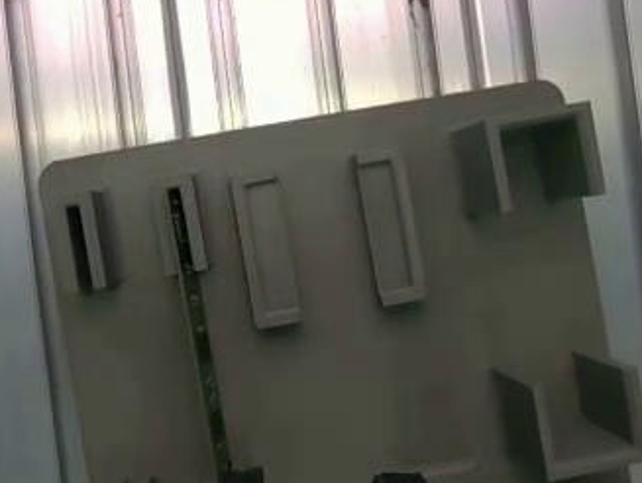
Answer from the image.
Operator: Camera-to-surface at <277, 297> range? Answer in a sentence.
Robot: It's 0.288 m away.
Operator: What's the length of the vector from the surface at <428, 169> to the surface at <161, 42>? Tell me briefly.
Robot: 0.115 m or so.
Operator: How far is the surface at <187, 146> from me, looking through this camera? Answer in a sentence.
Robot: I'd say 0.292 m.
